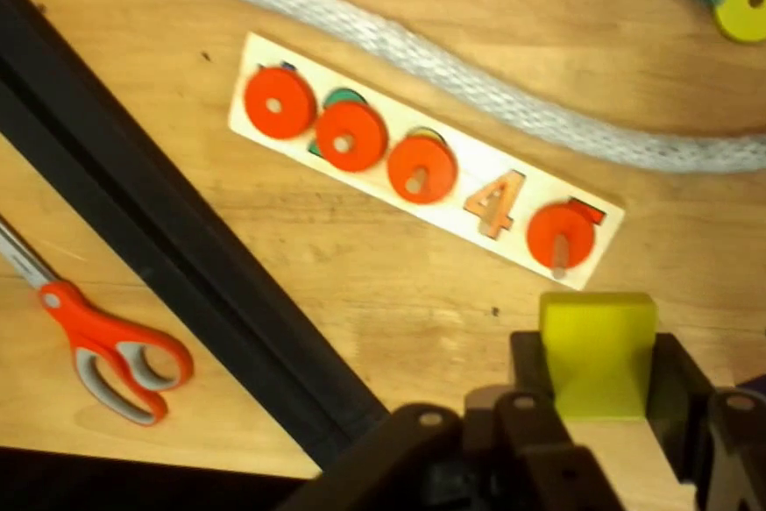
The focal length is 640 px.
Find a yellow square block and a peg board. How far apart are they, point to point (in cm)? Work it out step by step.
Yellow square block: at (600, 349), depth ≈ 16.3 cm
Peg board: at (481, 178), depth ≈ 34.5 cm
Gap in the image plane ≈ 8.1 cm
Depth gap = 34.5 - 16.3 = 18.2 cm
Distance = √(gap in the image plane² + depth gap²) = √(8.1² + 18.2²) = 19.9 cm
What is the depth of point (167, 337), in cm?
43.2
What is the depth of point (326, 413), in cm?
43.3
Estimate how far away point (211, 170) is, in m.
0.377
